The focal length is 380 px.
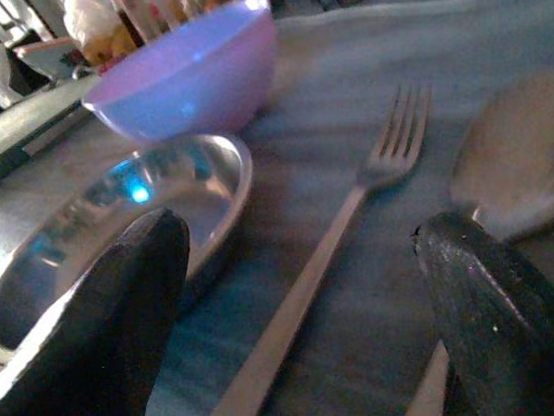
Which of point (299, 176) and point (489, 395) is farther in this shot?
point (299, 176)

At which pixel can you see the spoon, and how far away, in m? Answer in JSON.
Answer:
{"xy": [522, 164], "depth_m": 0.142}

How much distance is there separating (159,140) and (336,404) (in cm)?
19.3

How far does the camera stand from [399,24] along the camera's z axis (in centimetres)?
34.1

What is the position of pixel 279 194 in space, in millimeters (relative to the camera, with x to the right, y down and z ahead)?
(1, -8, 219)

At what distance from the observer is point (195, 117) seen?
24.5cm

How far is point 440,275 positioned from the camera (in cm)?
8.5

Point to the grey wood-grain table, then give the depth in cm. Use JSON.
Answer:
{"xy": [355, 45], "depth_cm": 35.0}

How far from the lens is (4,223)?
40.3 cm

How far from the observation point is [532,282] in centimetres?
6.4

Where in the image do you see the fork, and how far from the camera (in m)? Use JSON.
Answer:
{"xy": [332, 237], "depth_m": 0.160}

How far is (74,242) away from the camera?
232 mm

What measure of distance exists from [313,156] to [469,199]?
4.30 inches

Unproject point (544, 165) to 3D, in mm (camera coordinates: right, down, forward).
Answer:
(98, -16, 138)

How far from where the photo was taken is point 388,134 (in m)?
0.218

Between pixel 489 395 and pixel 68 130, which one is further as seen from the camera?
pixel 68 130

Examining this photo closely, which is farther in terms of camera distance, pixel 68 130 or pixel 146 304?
pixel 68 130

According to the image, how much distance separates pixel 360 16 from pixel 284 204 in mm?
293

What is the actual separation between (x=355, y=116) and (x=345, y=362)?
172mm

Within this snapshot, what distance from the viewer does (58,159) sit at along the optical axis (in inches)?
19.66
